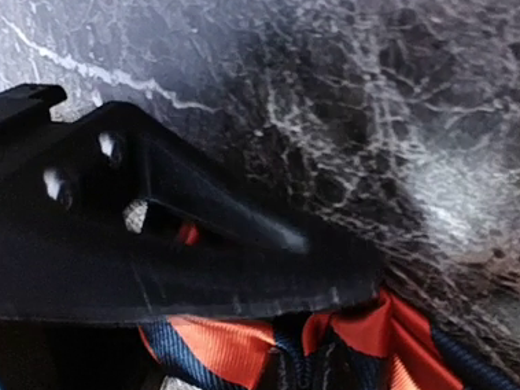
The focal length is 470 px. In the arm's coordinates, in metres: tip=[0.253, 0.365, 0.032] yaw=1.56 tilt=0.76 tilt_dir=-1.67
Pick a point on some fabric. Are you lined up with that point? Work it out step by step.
Fabric: at (428, 387)
Going straight down, the gripper lands at: (361, 319)
Error right in the image ≈ 0.024 m
Error up in the image ≈ 0.000 m
Image right, in the arm's axes = (cos(yaw), sin(yaw)) = (cos(1.56), sin(1.56)) = (0.011, 1.000)
Image up, in the arm's axes = (-sin(yaw), cos(yaw)) = (-1.000, 0.011)
Move = error right * image right + error up * image up = 0.024 * (0.011, 1.000) + 0.000 * (-1.000, 0.011) = (0.000, 0.024) m
New position = tip + move = (0.253, 0.365) + (0.000, 0.024) = (0.253, 0.389) m
Distance to move = sqrt(0.000^2 + 0.024^2) = 0.024 m
Lined up (within 0.02 m)? 0.024 >= 0.02, so no
